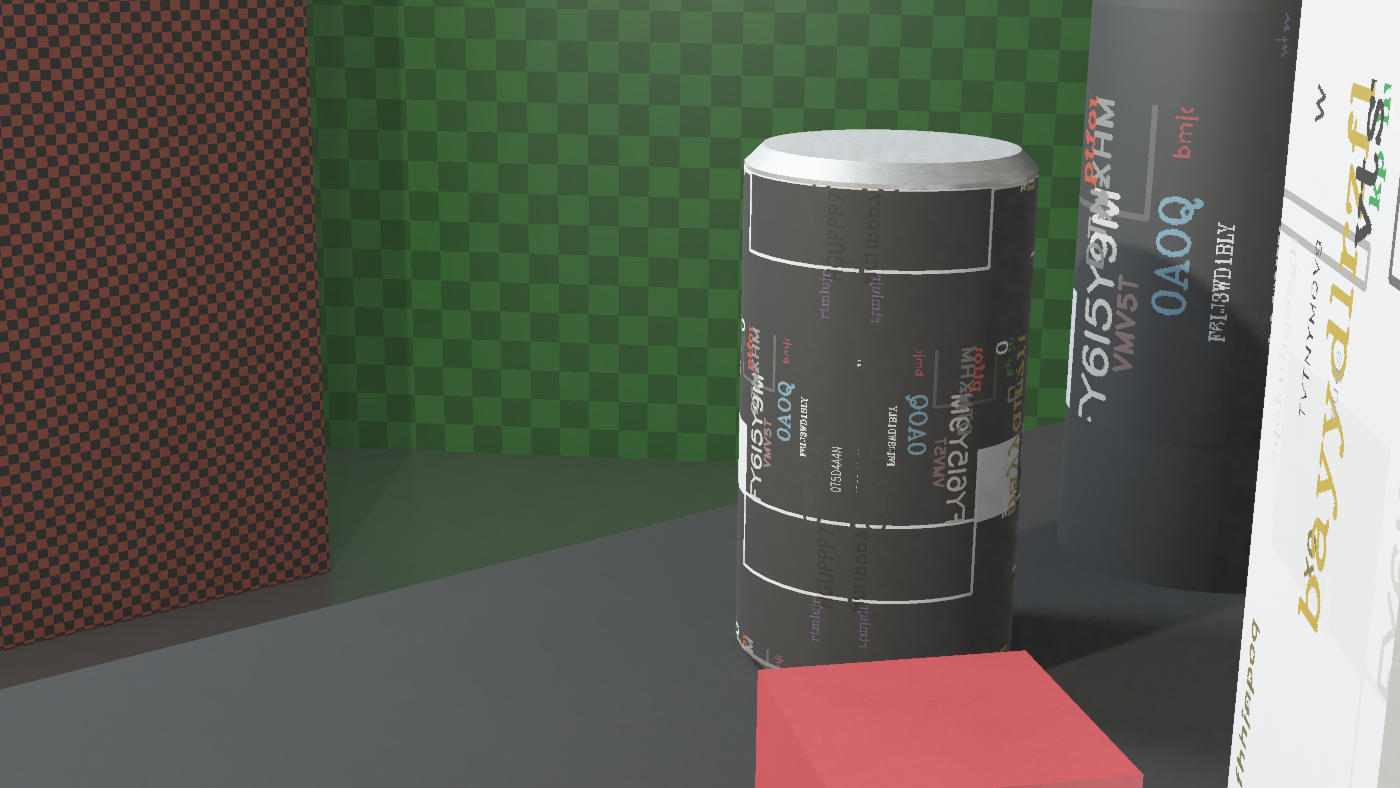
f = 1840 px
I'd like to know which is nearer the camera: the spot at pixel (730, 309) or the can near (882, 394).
The can near (882, 394) is closer.

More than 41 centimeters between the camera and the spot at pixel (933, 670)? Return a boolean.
False

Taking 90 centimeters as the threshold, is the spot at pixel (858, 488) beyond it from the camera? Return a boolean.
False

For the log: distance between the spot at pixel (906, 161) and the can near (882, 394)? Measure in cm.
Somewhere around 5.0 centimeters.

